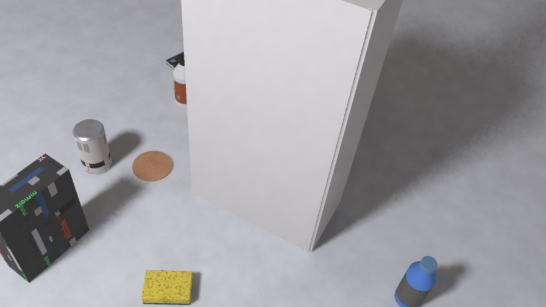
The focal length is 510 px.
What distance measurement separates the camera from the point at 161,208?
3.728ft

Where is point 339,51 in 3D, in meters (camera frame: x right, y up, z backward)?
(0.094, 0.144, -0.715)

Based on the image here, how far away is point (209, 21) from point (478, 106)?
962 millimetres

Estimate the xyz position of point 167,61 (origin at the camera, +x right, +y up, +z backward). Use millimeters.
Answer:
(-302, 263, -1460)

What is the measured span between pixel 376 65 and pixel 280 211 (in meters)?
0.373

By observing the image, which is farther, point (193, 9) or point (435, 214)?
point (435, 214)

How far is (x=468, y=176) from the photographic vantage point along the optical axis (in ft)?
4.201

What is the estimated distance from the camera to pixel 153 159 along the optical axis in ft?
4.015

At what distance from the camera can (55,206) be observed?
95.0 cm

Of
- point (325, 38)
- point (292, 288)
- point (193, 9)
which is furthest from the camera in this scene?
point (292, 288)

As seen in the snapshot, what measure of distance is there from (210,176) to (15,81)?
0.671 metres

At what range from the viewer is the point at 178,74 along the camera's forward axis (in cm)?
128.1

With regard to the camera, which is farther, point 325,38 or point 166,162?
point 166,162

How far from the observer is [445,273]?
1088 mm

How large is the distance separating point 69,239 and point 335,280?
0.552 m

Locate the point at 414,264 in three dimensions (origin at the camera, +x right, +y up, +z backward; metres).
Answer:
(0.270, -0.211, -0.972)

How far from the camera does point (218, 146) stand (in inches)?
39.49

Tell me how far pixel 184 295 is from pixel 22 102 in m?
0.715

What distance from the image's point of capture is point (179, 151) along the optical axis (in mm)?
1252

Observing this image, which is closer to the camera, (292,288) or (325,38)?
(325,38)

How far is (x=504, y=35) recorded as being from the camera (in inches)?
67.75

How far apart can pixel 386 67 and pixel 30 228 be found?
107.9 centimetres

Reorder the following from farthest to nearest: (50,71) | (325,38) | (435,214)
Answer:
(50,71), (435,214), (325,38)
